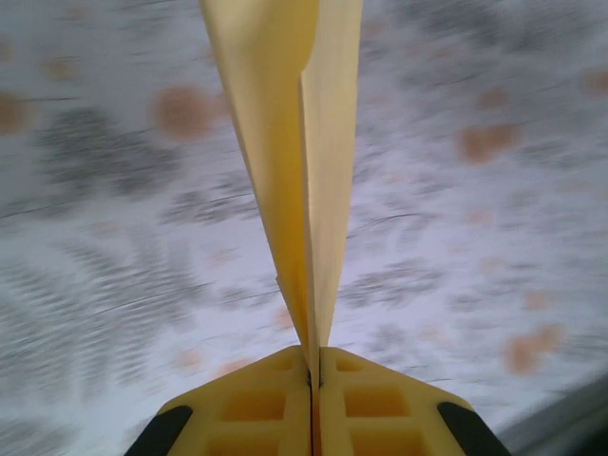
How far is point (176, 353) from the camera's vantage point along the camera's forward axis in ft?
0.791

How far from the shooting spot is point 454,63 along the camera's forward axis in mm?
348

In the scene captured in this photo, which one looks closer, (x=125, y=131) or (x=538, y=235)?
(x=125, y=131)

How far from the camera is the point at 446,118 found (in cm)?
33.8

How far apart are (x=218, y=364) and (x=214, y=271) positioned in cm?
6.3

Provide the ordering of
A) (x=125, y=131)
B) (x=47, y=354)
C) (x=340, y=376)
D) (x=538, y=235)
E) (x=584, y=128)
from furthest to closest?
(x=584, y=128)
(x=538, y=235)
(x=125, y=131)
(x=47, y=354)
(x=340, y=376)

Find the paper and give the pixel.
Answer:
[285, 142]

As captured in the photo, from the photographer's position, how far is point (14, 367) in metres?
0.210

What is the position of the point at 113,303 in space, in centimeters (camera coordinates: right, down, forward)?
(-12.1, 4.7, 23.0)

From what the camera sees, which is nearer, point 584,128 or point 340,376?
point 340,376

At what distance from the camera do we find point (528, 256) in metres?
0.361

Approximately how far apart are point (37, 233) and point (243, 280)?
128 mm

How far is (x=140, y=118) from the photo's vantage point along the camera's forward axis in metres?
0.245

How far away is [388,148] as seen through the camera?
0.312 meters

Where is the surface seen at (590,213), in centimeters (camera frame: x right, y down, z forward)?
(31.0, -1.7, 40.0)

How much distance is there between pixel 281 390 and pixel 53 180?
225 mm

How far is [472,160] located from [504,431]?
251 millimetres

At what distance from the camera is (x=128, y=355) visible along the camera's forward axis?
0.231m
